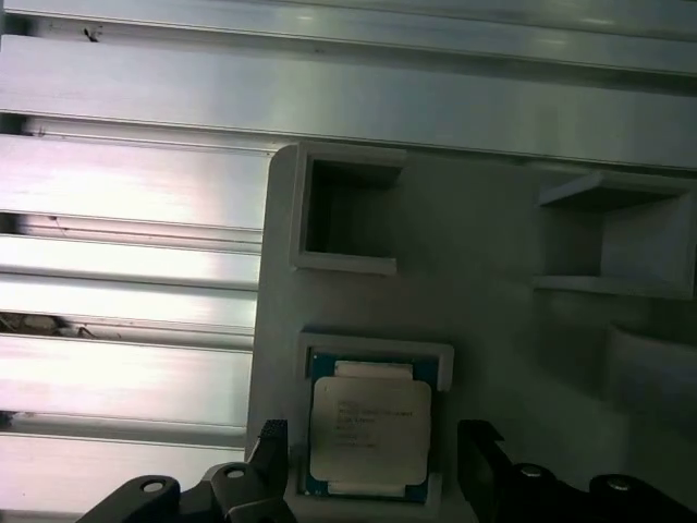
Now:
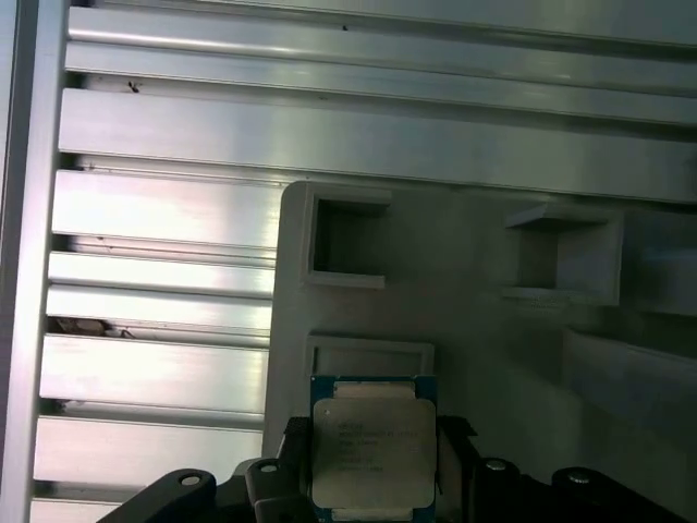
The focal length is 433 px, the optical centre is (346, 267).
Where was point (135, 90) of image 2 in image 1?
[93, 40]
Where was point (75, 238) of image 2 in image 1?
[24, 217]
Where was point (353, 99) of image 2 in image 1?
[356, 51]
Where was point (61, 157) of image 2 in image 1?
[5, 120]
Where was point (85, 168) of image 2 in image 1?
[34, 134]
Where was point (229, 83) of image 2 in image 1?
[206, 31]
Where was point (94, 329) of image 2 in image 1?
[45, 327]
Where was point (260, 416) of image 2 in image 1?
[242, 429]
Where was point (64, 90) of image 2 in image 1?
[7, 38]
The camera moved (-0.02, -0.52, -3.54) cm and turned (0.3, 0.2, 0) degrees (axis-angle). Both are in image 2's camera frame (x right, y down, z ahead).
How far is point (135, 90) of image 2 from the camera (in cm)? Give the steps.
Match in image 1: (93, 40)
Lens distortion: small
Corrected for the turn = (93, 40) rotated by (-0.3, -0.2, 0) degrees = (92, 42)
Disparity in y = 42 − 90 = -48 px
Pixels from centre = 42 − 267 = -225 px
Depth = (focal length × move down − pixels from centre × move ahead) ÷ disparity = (433 × (-0.52) − (-225) × (-3.54)) ÷ (-48) = (-225.16 − 796.5) ÷ (-48) = -1021.66 ÷ (-48) = 21.3 cm
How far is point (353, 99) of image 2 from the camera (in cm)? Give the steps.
Match in image 1: (356, 51)
Lens distortion: small
Corrected for the turn = (356, 51) rotated by (-0.3, -0.2, 0) degrees = (354, 54)
Disparity in y = 54 − 99 = -45 px
Pixels from centre = 54 − 267 = -213 px
Depth = (focal length × move down − pixels from centre × move ahead) ÷ disparity = (433 × (-0.52) − (-213) × (-3.54)) ÷ (-45) = (-225.16 − 754.02) ÷ (-45) = -979.18 ÷ (-45) = 21.8 cm
